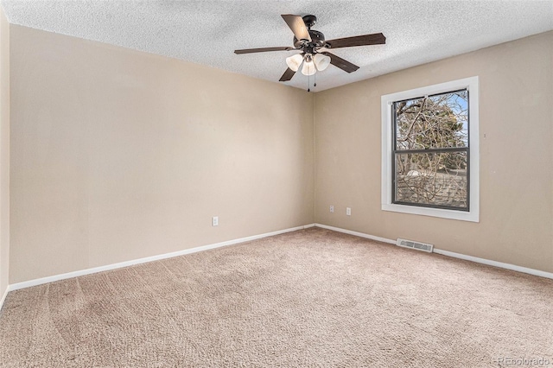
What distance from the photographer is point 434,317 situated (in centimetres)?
212

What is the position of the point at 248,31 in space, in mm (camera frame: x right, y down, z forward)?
(-271, -1470, 2768)

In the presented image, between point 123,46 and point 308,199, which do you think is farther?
point 308,199

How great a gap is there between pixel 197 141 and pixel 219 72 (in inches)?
39.5

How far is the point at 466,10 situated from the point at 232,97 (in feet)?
9.09

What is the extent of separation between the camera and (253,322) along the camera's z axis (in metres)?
2.06

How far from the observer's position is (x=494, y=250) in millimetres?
3195

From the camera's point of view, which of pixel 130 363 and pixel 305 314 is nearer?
pixel 130 363

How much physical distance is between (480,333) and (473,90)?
2.63m

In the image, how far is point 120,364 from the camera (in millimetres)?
1636

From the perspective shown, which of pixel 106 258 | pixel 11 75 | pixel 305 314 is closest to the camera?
pixel 305 314

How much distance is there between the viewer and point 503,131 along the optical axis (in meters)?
3.08

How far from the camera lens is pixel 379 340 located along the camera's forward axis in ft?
6.06

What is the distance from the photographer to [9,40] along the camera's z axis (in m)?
2.55

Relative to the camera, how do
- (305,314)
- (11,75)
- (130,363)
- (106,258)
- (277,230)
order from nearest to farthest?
(130,363), (305,314), (11,75), (106,258), (277,230)

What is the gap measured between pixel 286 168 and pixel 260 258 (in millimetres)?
1785

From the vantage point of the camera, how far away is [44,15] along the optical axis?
2473 millimetres

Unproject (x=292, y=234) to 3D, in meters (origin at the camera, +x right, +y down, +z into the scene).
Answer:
(0.26, 0.82, 4.64)

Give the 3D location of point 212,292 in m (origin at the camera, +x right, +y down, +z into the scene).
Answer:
(-0.57, 0.97, 2.56)

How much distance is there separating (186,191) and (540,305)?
12.0 ft

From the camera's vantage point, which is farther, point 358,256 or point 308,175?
point 308,175

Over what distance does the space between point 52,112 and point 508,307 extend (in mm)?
4344

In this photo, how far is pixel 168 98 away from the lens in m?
3.46
